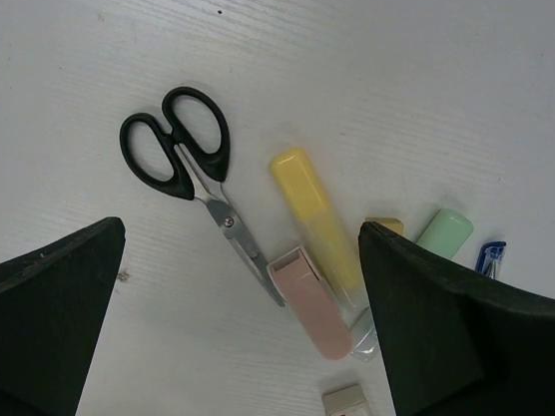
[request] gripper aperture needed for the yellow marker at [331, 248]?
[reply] roughly 2.4 cm
